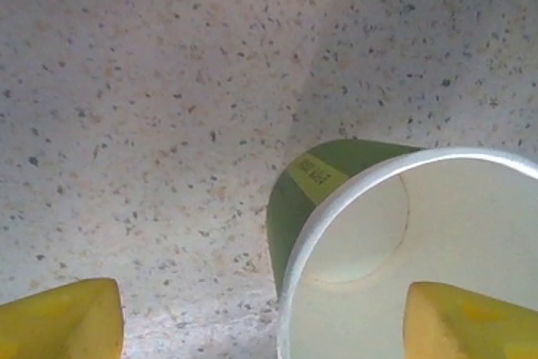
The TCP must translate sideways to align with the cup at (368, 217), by 5 cm to the right.
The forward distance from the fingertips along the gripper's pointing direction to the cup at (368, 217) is 13 cm.
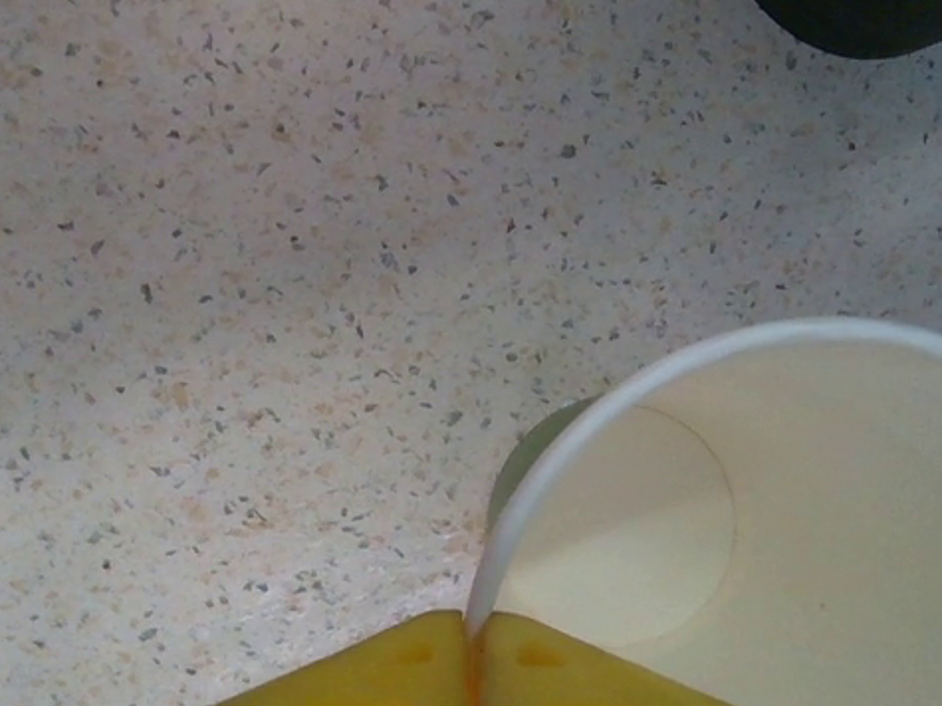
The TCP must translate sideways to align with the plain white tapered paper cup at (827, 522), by 6 cm to the right.
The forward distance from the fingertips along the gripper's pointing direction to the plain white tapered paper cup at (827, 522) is 5 cm.
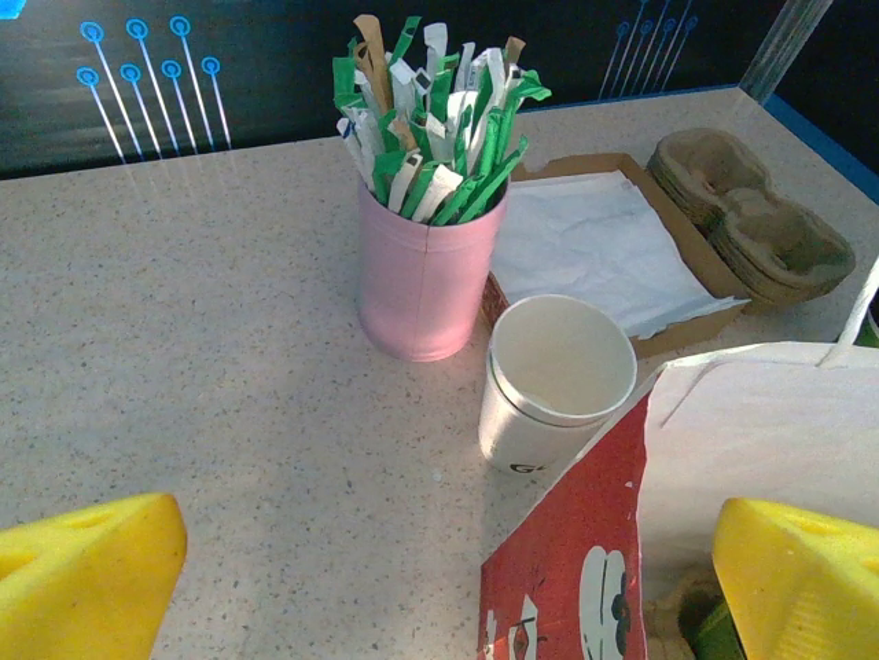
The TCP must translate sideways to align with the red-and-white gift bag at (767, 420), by 12 cm to the right.
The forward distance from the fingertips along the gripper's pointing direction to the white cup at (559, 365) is 26 cm.
